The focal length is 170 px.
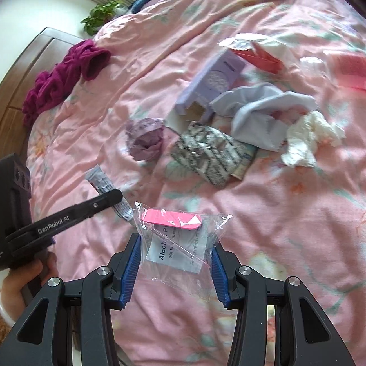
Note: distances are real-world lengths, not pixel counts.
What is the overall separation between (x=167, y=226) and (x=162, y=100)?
0.791 ft

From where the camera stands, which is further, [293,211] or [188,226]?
[293,211]

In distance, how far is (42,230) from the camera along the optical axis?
10.7cm

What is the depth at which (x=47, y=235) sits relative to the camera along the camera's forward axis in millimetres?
110

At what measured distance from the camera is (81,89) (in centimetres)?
45.7

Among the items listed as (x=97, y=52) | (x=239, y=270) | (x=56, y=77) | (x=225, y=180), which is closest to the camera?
(x=239, y=270)

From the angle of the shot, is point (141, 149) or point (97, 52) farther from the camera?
point (97, 52)

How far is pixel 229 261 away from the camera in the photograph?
0.084 meters

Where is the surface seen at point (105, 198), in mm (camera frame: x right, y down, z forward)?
(-90, 18, 189)

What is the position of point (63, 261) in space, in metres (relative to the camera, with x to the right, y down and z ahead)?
(-0.276, 0.178, 0.301)

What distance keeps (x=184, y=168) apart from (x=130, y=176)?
108 millimetres

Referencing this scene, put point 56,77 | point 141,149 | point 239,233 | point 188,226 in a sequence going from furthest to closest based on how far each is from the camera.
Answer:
point 56,77 → point 141,149 → point 239,233 → point 188,226

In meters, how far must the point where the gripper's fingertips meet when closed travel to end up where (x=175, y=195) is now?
0.093

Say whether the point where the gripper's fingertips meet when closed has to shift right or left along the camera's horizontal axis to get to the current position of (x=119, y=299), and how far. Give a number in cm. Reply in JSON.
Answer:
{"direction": "left", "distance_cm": 1.9}

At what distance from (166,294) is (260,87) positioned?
0.269 metres

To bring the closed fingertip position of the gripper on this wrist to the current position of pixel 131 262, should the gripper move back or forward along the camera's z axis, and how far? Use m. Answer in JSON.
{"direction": "back", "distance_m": 0.045}

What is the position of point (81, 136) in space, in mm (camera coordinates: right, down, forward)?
(-313, -150, 458)

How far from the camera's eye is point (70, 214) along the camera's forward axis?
134mm

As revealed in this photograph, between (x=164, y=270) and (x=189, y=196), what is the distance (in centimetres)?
10.5

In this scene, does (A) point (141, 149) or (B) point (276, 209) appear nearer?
(B) point (276, 209)

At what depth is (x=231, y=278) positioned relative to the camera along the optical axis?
0.227 feet

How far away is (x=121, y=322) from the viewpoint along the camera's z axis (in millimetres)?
207

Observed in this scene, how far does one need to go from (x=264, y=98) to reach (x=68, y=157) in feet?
1.707

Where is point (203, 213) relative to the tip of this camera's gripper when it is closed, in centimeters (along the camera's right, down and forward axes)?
(3.0, -1.1, 5.9)

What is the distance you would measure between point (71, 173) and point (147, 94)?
11.80 inches

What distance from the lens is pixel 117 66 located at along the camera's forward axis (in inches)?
17.06

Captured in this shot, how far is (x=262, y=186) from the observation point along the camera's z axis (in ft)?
0.518
